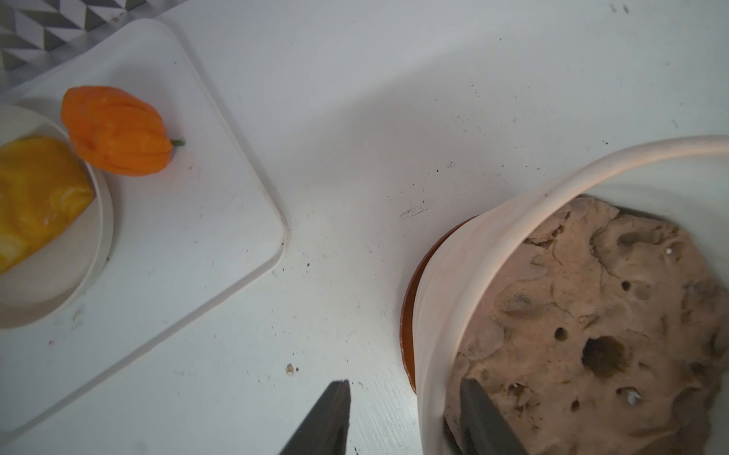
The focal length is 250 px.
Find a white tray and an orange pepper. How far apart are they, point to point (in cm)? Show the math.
White tray: pixel (205, 205), depth ≈ 25.4 cm
Orange pepper: pixel (118, 132), depth ≈ 19.6 cm
Gap in the image plane ≈ 5.3 cm
Depth gap = 25.4 - 19.6 = 5.8 cm
Distance = sqrt(gap in the image plane^2 + depth gap^2) = sqrt(5.3^2 + 5.8^2) = 7.9 cm
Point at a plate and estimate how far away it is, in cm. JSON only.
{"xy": [101, 236], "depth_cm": 23.6}
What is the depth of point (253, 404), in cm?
24.6
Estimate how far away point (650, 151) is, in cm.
8.0
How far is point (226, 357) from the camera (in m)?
0.247
